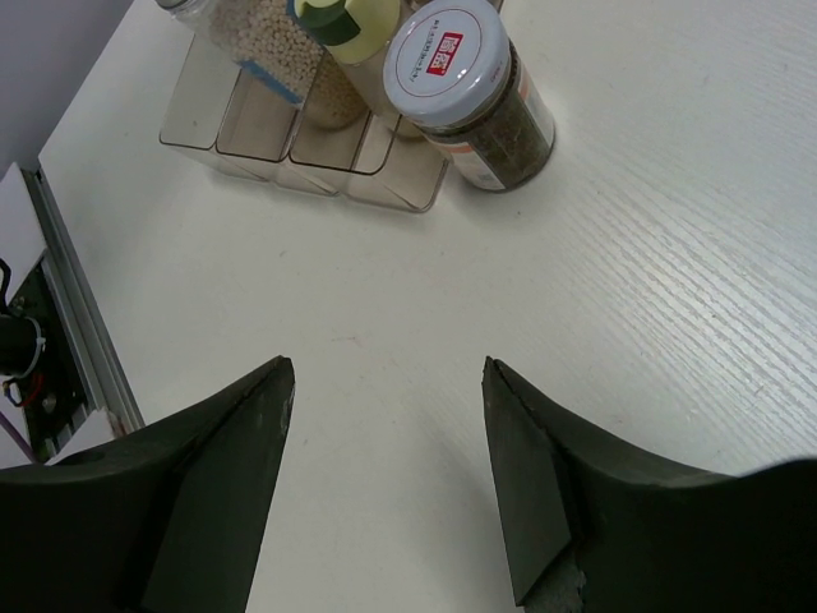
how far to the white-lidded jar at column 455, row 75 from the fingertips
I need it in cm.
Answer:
Approximately 14.5 centimetres
